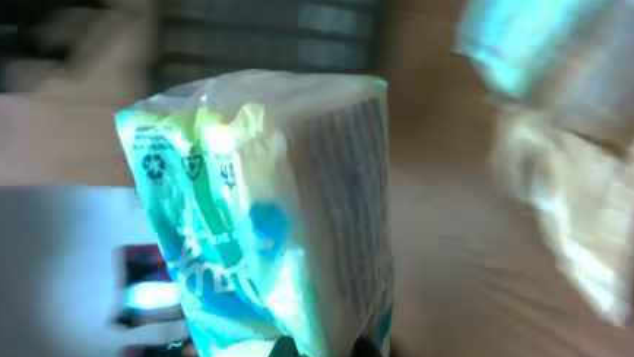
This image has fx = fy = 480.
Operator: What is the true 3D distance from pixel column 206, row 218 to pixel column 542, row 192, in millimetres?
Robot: Looks like 234 mm.
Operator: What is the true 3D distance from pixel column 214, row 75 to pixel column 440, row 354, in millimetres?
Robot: Looks like 359 mm.
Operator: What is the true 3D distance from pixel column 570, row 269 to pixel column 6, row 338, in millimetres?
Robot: Looks like 3084 mm.
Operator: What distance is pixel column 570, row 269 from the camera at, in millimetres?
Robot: Close to 299 mm.
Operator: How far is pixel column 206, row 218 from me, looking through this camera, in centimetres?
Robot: Roughly 9.2 cm.
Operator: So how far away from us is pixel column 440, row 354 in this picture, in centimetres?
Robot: 44.2 cm from the camera.
